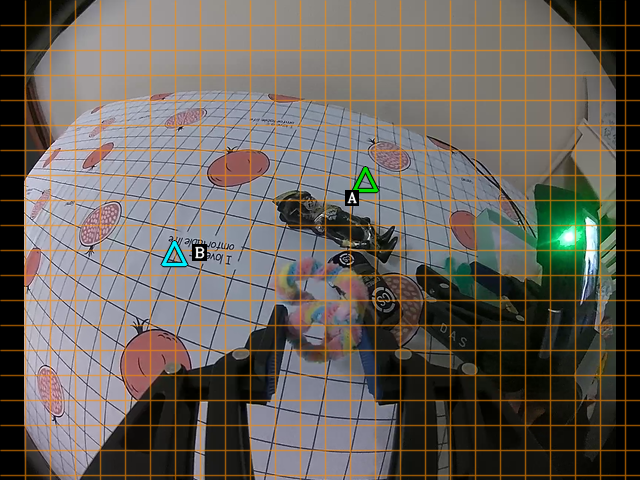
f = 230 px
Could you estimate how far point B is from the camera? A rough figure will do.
approximately 17 centimetres
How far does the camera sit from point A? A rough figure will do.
approximately 26 centimetres
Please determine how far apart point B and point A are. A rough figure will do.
approximately 21 centimetres
